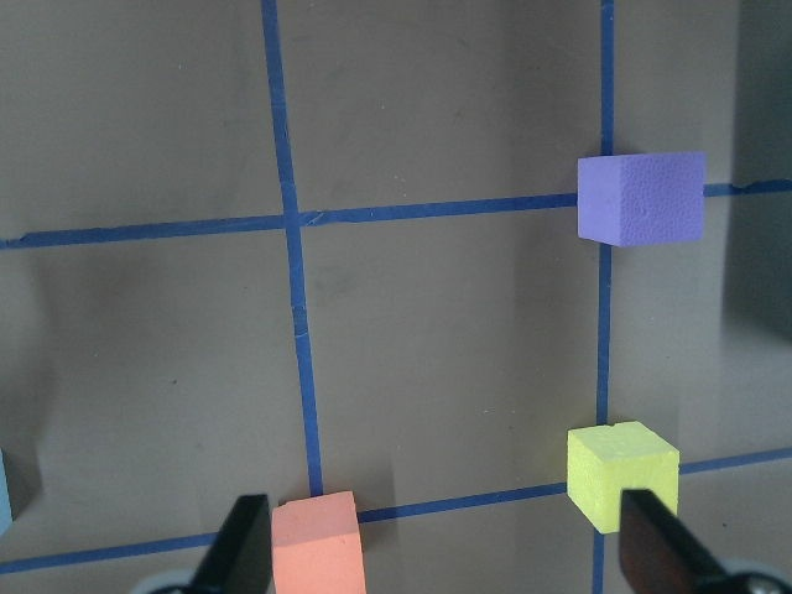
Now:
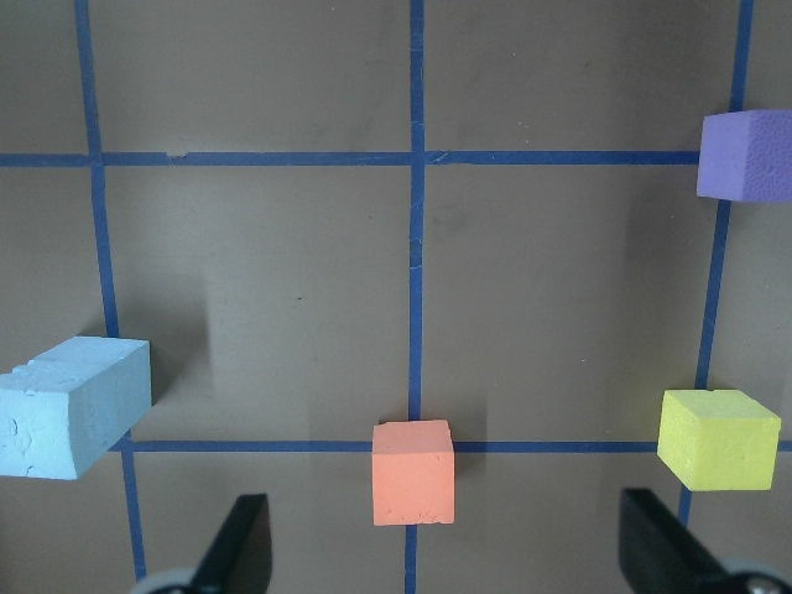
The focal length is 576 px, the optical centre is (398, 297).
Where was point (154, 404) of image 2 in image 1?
[15, 518]
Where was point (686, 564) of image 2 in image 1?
on the gripper
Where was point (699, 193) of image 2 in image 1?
[581, 235]
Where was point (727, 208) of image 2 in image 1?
[608, 248]
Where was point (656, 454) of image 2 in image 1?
[566, 495]
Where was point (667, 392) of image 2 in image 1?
[571, 433]
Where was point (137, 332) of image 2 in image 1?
out of view
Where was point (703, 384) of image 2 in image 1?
[604, 419]
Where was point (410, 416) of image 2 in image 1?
[311, 491]
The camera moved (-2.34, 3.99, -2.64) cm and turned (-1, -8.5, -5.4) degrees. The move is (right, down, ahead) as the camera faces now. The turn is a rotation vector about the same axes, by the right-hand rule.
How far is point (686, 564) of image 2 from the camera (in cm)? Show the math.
In image 1: it moves with the camera, so can't triangulate
Depth ≈ 11.1 cm
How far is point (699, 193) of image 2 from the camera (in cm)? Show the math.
In image 1: (581, 235)
Lens distortion: small
With the camera's turn undone = (581, 235) rotated by (1, 8.5, 5.4) degrees = (687, 243)
Shift in y = 243 - 193 = 50 px
Pixels from centre = 243 - 297 = -54 px
Depth = (focal length × move down - pixels from centre × move ahead) / shift = (576 × 3.99 - (-54) × (-2.64)) / 50 = (2298.24 - 142.56) / 50 = 2155.68 / 50 = 43.1 cm
